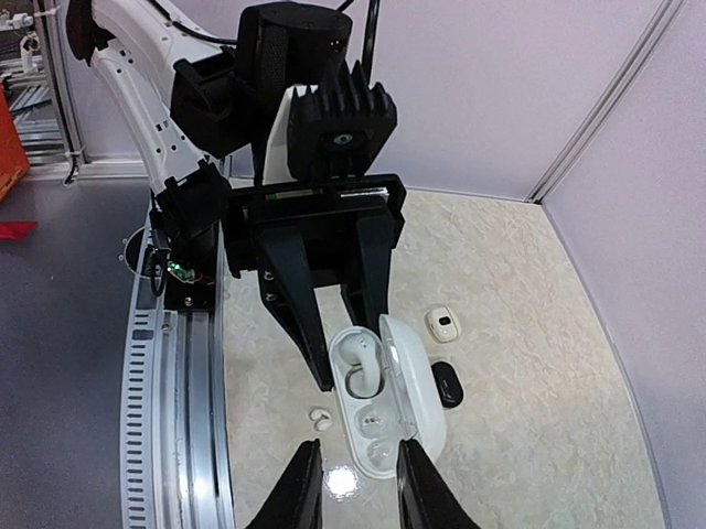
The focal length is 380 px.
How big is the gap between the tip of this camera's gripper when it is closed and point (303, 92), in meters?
0.12

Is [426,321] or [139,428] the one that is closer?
[139,428]

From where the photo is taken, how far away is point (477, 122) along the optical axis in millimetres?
669

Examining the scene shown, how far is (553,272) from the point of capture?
2.302 ft

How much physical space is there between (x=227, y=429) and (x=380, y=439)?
32.1 centimetres

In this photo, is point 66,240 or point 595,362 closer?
point 66,240

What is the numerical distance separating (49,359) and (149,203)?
0.29m

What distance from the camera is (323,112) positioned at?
114 mm

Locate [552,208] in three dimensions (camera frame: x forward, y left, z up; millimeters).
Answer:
(842, -490, 134)

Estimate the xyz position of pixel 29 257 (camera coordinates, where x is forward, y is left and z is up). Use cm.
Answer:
(42.2, 49.3, 0.8)

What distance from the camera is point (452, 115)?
647mm

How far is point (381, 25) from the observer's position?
48.2 centimetres

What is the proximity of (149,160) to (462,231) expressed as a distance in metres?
0.54

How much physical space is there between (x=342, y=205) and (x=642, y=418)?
0.76m

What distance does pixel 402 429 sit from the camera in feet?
0.45

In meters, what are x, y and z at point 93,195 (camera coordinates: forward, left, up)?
(0.517, 0.436, 0.112)

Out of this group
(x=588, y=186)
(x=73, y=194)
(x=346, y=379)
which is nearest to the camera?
(x=346, y=379)

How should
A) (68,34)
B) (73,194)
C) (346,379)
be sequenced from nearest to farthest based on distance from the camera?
(346,379)
(68,34)
(73,194)

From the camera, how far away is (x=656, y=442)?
508 millimetres

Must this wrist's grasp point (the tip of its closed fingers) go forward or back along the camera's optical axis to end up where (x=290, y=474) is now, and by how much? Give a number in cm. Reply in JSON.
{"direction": "back", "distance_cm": 2.0}

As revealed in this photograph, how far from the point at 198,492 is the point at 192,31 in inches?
18.25

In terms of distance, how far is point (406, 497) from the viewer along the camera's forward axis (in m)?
0.08

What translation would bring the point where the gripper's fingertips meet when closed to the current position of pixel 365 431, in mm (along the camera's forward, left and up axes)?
(45, -3, -14)

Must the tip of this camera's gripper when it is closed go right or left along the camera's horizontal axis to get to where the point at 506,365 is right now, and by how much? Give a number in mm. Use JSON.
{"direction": "right", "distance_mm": 236}

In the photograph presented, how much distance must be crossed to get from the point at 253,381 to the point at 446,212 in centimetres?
47.8

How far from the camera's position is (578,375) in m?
0.56
